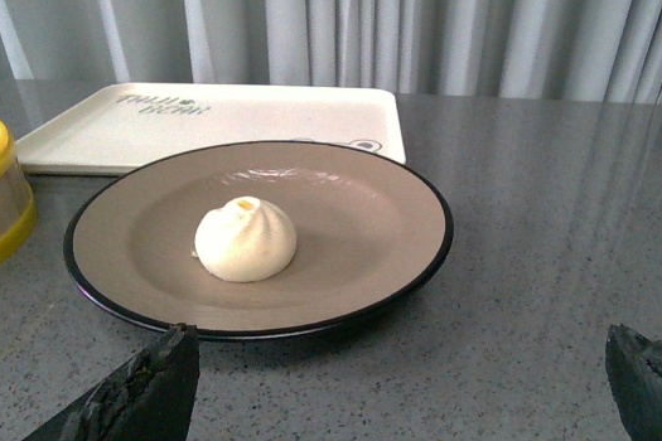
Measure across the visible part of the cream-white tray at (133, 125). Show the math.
Actual size ≈ 40.0 cm
Edge pixels: (31, 133), (397, 116)
Size in the image = √((397 − 31)² + (133 − 116)²) = 366 px
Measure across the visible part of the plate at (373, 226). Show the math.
Actual size ≈ 21.2 cm
Edge pixels: (66, 256), (452, 224)
Size in the image = √((452 − 66)² + (256 − 224)²) = 387 px
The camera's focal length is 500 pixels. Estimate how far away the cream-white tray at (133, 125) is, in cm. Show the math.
Distance from the camera = focal length × actual size ÷ size in the image = 500 × 40.0 ÷ 366 = 54.6 cm
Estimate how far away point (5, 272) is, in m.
0.331
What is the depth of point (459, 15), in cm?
67.1
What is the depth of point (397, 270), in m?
0.269
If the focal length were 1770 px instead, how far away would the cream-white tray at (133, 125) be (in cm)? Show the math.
Distance from the camera = focal length × actual size ÷ size in the image = 1770 × 40.0 ÷ 366 = 193.4 cm
